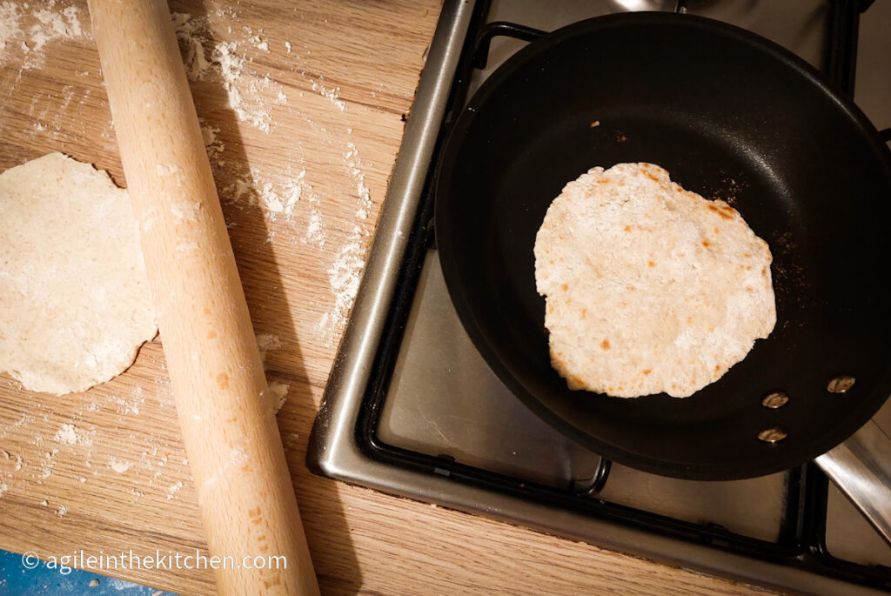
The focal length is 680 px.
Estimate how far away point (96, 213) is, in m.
0.392
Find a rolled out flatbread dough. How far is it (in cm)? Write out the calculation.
Position in the image: (648, 284)
Endpoints: (545, 220), (750, 346)
Apparent span = sqrt((750 - 545)**2 + (346 - 220)**2) = 241 px
Real span ~ 14.0 cm
Depth = focal length * real span / apparent span = 680 * 14.0 / 241 = 39.5 cm
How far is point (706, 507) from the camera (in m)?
0.382
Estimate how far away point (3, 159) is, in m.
0.402
